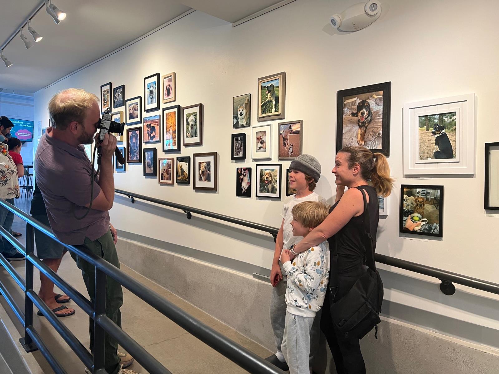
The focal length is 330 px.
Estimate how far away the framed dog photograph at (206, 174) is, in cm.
335.0
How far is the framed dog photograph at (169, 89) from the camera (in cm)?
376.8
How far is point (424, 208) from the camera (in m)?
1.902
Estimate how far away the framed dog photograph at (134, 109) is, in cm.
436.3
